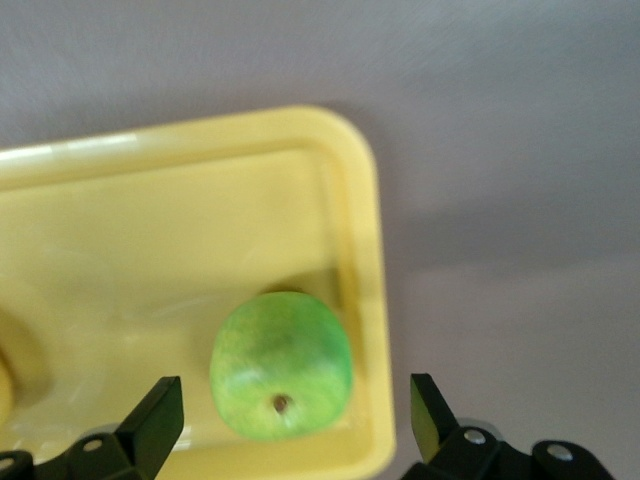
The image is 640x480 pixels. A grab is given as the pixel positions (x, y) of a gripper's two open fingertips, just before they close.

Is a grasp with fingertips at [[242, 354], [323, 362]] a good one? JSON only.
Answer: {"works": false, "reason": "too_narrow"}

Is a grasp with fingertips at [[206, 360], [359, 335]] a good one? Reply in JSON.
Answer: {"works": true}

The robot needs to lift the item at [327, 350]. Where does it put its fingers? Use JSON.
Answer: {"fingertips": [[204, 354], [359, 361]]}

